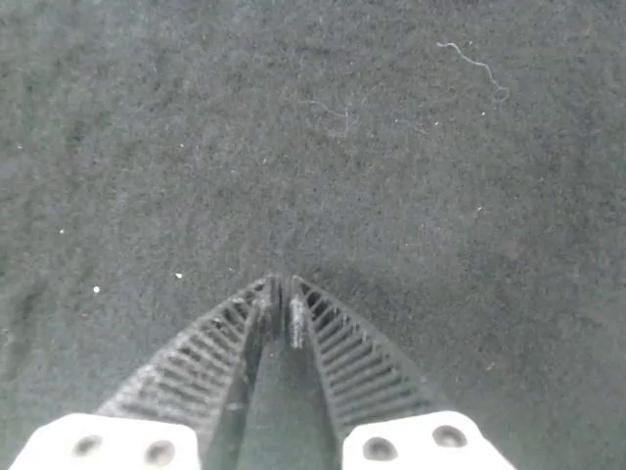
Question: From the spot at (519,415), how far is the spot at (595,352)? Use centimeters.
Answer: about 3.4 cm

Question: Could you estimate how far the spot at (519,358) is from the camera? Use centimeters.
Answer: about 15.2 cm

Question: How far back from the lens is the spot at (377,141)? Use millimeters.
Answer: about 158 mm

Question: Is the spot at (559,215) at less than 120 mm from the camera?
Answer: no

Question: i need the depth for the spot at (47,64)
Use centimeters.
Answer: about 15.7 cm

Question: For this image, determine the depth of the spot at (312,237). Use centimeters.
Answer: about 15.4 cm

